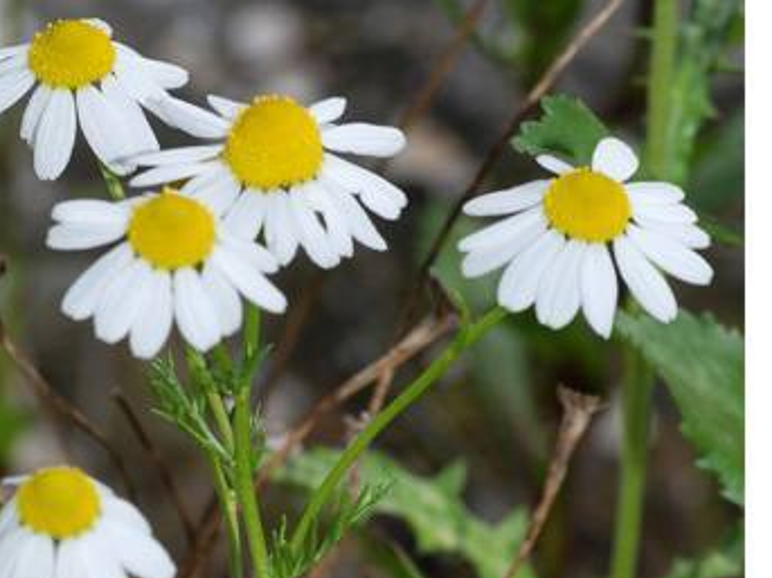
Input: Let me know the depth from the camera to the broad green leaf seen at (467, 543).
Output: ~35 cm
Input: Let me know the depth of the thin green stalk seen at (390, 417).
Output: ~25 cm
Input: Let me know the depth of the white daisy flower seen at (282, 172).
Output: ~25 cm
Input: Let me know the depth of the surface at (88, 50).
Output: ~26 cm
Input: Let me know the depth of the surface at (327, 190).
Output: ~26 cm
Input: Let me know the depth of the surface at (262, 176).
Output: ~25 cm
